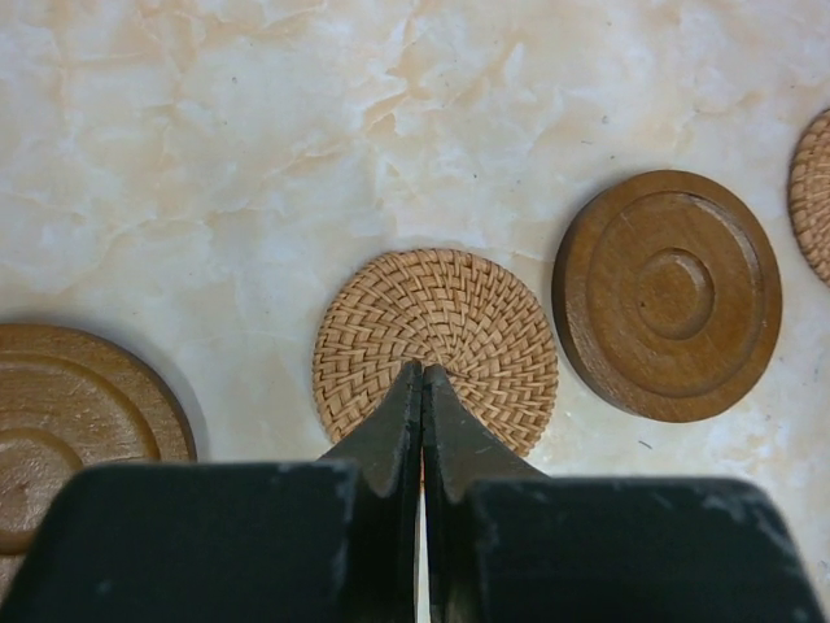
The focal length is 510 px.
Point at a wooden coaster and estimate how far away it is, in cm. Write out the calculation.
Position in the image: (667, 282)
Opposite edges: (667, 171), (667, 421)
Size in pixels = 421 - 171 = 250 px
Real size ≈ 10.7 cm
Depth = focal length · real size / size in pixels = 510 · 10.7 / 250 = 21.8 cm
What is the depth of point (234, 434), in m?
0.19
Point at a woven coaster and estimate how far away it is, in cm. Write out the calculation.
Position in the image: (445, 308)
Opposite edges: (317, 340), (555, 357)
Size in pixels = √((555 - 317)² + (357 - 340)²) = 239 px
Real size ≈ 9.7 cm
Depth = focal length · real size / size in pixels = 510 · 9.7 / 239 = 20.7 cm
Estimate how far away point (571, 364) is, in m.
0.21
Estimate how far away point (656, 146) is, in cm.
22.9
